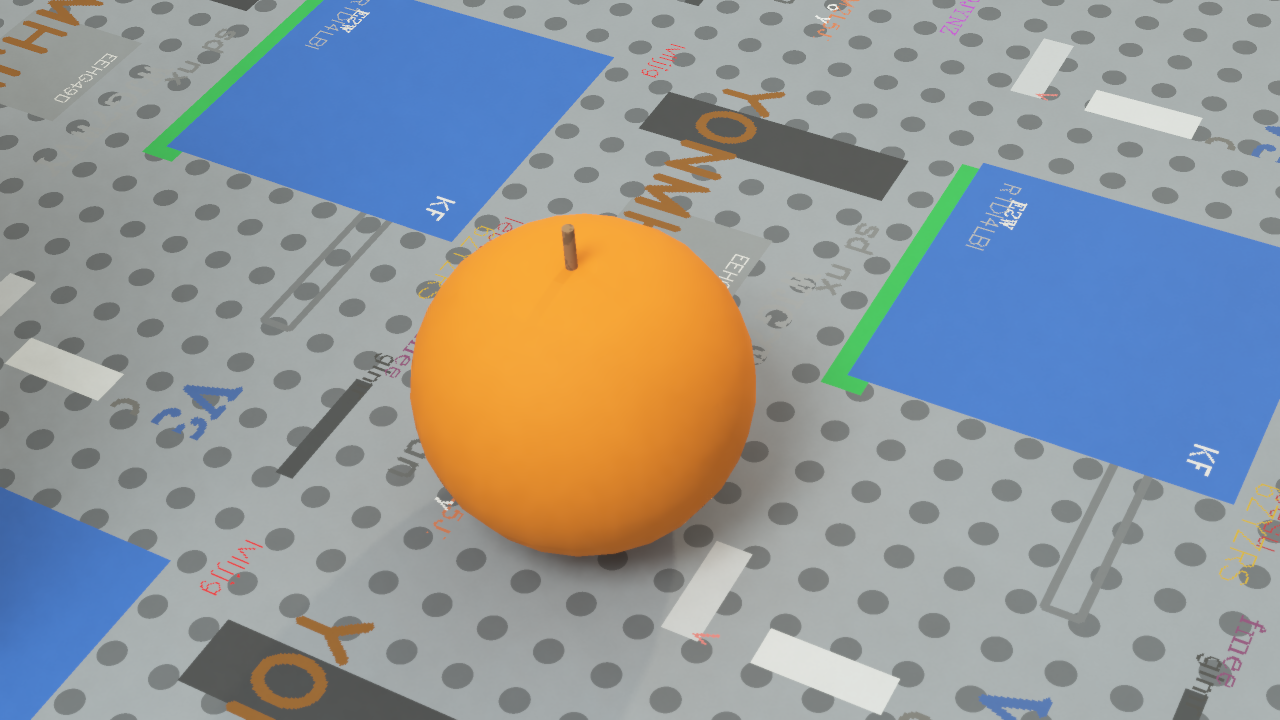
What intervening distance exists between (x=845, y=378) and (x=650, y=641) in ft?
0.28

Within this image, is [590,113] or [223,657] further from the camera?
[590,113]

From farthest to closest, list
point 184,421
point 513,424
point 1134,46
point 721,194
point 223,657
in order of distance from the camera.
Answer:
point 1134,46, point 721,194, point 184,421, point 223,657, point 513,424

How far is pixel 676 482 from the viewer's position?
397mm

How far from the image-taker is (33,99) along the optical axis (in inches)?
21.91

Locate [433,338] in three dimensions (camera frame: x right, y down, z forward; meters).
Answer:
(-0.042, -0.004, 0.402)

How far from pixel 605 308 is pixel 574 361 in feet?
0.04

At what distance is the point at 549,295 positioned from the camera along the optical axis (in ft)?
1.29

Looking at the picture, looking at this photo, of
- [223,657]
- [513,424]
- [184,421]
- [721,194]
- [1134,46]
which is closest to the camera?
[513,424]

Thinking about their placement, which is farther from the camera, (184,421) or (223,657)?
(184,421)

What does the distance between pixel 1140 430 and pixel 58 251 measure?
27.1cm

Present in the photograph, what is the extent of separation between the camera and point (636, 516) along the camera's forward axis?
0.40 m

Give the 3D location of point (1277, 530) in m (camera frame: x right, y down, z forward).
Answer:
(0.136, 0.036, 0.426)

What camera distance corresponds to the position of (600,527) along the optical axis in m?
0.40

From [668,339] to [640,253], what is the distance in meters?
0.02

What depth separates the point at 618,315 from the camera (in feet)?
1.28

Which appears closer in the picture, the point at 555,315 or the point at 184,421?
the point at 555,315

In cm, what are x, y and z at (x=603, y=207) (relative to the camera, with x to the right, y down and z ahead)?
(-0.9, -3.9, 51.2)

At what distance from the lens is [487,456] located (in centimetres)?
39.3

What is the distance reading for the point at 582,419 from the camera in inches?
15.17

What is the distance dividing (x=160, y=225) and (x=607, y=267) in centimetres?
16.8

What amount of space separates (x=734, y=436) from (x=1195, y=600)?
102mm

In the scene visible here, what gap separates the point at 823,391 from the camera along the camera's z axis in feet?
1.51
